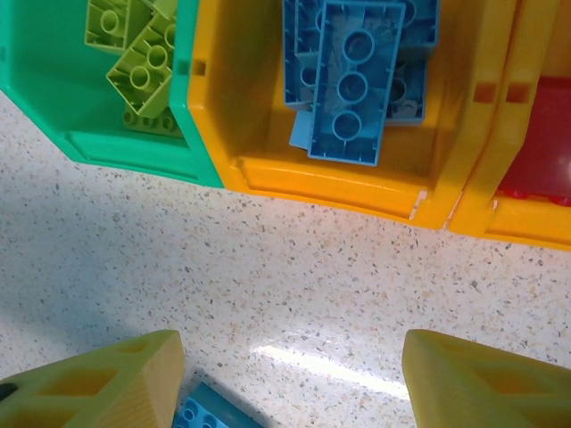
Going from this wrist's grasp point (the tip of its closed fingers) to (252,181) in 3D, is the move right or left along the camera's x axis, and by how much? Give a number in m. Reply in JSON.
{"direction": "left", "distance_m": 0.021}

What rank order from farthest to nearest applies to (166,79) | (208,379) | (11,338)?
1. (11,338)
2. (208,379)
3. (166,79)

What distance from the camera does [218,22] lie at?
0.15m

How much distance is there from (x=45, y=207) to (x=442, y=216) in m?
0.31

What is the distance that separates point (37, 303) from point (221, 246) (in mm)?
197

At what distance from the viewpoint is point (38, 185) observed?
0.29 m

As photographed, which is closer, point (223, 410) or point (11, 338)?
point (223, 410)

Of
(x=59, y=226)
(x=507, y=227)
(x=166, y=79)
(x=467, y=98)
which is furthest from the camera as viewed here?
(x=59, y=226)

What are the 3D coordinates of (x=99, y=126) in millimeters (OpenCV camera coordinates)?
(-126, -62, 233)

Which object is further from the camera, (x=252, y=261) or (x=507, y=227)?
(x=252, y=261)

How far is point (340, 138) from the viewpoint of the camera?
149mm

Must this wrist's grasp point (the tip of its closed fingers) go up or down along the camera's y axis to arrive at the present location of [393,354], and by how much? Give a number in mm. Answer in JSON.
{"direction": "down", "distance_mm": 51}

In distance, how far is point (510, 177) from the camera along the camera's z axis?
0.13 metres

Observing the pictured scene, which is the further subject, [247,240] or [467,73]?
[247,240]

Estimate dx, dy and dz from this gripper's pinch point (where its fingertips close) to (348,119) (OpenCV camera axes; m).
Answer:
(0.025, -0.076, 0.056)

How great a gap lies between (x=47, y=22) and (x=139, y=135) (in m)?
0.08

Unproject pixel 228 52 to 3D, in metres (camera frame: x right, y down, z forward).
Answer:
(-0.026, -0.075, 0.158)

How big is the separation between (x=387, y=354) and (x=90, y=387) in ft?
0.61

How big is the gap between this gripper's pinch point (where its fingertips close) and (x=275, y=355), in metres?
0.16

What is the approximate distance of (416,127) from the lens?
196 mm

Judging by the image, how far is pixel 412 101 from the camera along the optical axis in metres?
0.18

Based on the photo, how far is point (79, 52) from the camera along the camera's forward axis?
0.22m

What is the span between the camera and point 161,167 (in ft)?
0.71

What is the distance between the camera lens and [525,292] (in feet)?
0.63

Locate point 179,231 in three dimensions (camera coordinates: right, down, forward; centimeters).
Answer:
(-7.8, 1.0, 25.5)

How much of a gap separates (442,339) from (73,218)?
0.968ft

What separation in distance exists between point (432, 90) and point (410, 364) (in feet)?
0.51
